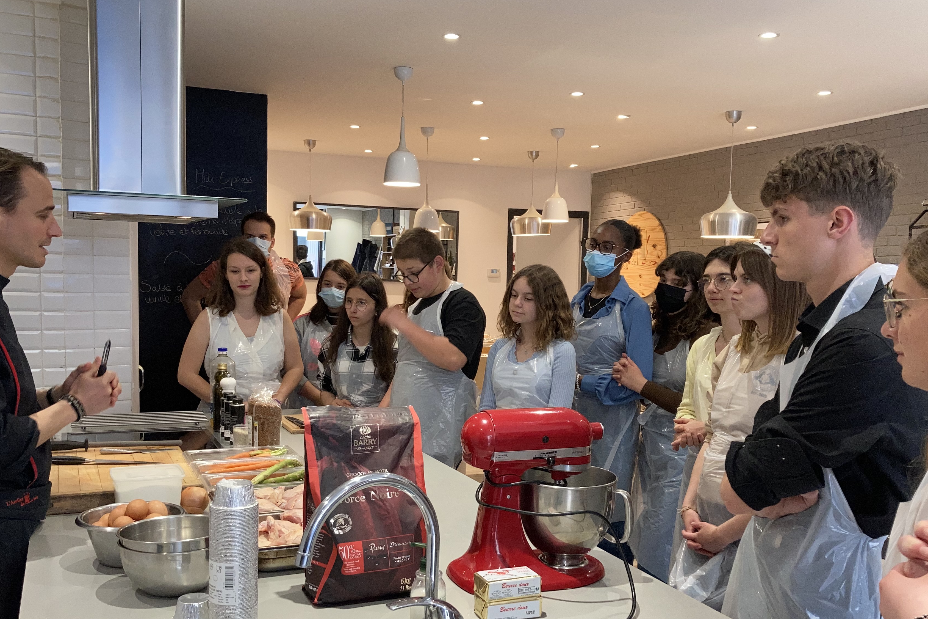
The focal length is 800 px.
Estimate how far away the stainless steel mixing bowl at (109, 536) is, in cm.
166.0
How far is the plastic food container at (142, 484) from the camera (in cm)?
191.0
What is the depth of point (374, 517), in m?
1.50
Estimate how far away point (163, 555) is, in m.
1.48
